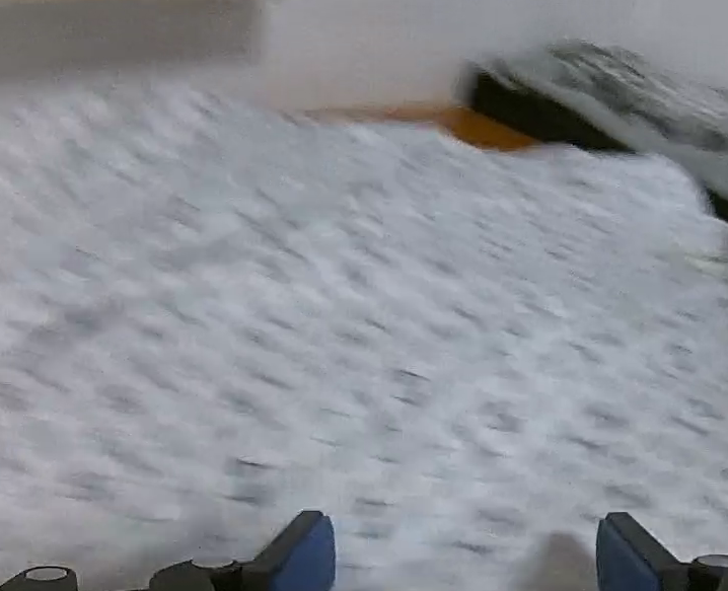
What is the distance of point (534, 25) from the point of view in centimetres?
64.3

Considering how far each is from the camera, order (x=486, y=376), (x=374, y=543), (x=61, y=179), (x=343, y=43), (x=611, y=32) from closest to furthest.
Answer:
1. (x=374, y=543)
2. (x=486, y=376)
3. (x=61, y=179)
4. (x=343, y=43)
5. (x=611, y=32)

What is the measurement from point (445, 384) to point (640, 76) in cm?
50.3

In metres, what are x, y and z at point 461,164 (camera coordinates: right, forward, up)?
(0.052, 0.405, 0.071)

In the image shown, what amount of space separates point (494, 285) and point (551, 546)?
0.133 meters

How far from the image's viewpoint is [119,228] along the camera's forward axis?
0.275 m

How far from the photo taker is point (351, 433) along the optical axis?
19.7 cm

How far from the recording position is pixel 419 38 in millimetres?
539

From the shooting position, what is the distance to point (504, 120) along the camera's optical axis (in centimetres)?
58.2

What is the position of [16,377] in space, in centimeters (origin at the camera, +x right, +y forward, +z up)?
(-9.9, 19.7, -2.2)

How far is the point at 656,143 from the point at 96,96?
38.4 cm

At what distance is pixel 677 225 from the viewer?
0.391 m

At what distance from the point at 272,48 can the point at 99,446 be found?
323mm

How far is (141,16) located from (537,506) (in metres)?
0.315

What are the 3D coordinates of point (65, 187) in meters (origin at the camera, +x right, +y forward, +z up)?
(-0.122, 0.289, 0.044)

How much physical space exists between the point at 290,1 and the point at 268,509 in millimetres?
350

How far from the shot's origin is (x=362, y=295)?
26.2 cm

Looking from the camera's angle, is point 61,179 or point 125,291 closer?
point 125,291

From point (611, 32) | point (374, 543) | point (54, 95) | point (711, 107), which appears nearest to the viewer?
point (374, 543)

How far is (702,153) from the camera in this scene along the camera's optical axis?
0.510 meters

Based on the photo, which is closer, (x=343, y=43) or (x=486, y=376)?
(x=486, y=376)

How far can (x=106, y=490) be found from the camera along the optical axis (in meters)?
0.168

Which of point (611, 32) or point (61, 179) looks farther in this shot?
point (611, 32)
